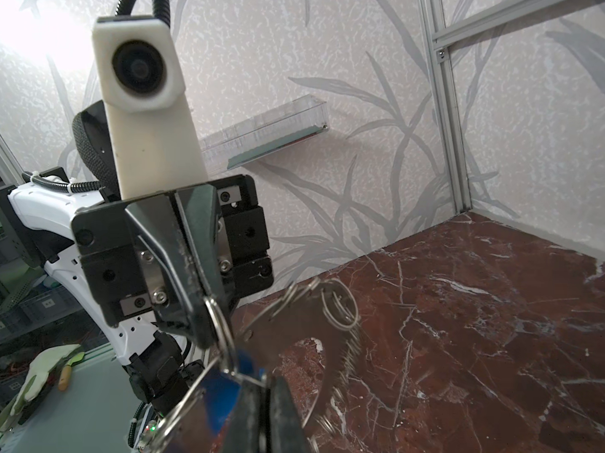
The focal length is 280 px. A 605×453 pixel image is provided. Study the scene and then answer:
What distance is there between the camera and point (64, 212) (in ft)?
0.93

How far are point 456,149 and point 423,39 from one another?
25.8 cm

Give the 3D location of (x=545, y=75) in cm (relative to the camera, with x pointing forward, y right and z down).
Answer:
(54.1, 39.7, -23.6)

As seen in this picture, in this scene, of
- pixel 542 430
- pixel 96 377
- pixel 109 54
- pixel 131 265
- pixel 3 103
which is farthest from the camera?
pixel 96 377

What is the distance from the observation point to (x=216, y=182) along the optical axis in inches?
6.74

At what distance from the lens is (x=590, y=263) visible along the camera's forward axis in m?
0.53

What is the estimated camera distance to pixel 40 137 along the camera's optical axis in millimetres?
583

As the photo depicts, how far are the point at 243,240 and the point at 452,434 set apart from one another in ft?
1.20

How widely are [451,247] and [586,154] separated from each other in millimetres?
250

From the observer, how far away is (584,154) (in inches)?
21.19

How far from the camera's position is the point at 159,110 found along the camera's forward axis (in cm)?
12.9

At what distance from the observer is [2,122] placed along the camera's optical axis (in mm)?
557

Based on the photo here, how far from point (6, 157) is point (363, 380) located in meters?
0.87

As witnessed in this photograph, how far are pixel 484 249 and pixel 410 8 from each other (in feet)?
1.72

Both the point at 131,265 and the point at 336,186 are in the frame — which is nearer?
the point at 131,265

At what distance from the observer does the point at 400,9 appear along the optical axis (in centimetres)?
68.2

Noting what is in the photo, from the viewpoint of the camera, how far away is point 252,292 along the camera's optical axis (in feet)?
0.56

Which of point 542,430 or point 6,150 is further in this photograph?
point 6,150

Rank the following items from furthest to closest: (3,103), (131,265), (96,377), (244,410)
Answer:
1. (96,377)
2. (3,103)
3. (131,265)
4. (244,410)

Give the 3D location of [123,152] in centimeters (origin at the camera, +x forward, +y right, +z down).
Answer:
(13.4, -9.2, -3.6)

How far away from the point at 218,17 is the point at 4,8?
0.44 meters

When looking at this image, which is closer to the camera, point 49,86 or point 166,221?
point 166,221

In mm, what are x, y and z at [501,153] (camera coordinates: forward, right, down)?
(682, 419, -147)
